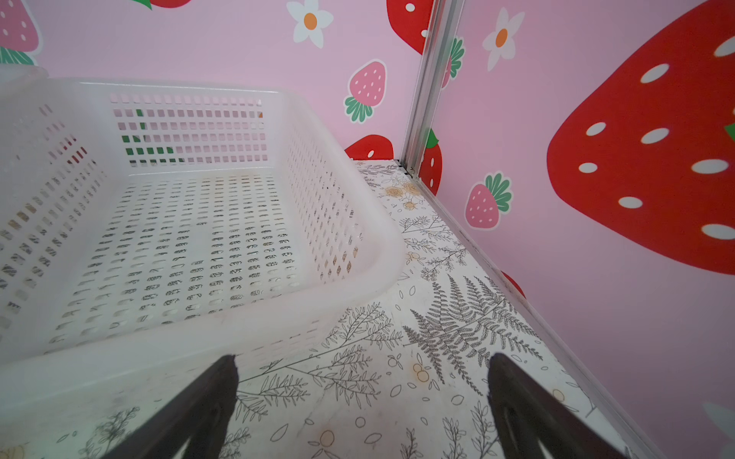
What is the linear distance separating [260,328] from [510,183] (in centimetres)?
32.9

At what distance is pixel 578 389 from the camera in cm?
20.2

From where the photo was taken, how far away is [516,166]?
31.4 cm

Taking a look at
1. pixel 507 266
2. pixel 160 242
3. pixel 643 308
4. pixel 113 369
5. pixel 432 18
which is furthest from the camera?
pixel 432 18

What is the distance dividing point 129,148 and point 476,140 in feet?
1.488

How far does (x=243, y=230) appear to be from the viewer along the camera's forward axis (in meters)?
0.281

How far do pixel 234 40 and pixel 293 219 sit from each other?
0.255 m

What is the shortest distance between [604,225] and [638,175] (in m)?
0.046

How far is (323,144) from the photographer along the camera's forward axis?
0.237 meters

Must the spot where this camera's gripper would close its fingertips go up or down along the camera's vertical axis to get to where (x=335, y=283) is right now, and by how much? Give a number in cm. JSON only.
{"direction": "up", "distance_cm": 2.5}

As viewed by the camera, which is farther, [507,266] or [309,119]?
[507,266]

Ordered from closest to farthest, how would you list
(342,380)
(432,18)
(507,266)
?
1. (342,380)
2. (507,266)
3. (432,18)

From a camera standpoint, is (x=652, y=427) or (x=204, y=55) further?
(x=204, y=55)

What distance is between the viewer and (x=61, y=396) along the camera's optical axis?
7.6cm

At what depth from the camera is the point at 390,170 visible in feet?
1.492

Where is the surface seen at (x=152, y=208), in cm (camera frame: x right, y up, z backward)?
(-23.6, 1.5, -28.8)

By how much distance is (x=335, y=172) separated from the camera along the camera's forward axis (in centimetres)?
20.9

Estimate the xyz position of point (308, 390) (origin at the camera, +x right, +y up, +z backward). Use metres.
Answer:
(-0.038, -0.108, -0.177)

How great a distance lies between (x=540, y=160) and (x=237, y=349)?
1.072 feet

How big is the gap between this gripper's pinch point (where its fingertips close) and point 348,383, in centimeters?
10.6

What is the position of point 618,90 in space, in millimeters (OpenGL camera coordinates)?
(214, 104, -215)

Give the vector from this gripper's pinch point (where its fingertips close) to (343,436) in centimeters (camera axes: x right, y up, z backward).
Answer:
(-1.1, -7.4, -6.6)

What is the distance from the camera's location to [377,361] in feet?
0.650

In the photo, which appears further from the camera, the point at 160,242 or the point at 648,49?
the point at 160,242

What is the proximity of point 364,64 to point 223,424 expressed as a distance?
1.482ft

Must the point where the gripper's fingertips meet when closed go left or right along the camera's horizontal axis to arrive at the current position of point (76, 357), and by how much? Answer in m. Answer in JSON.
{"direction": "left", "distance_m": 0.089}

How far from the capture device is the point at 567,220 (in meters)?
0.262
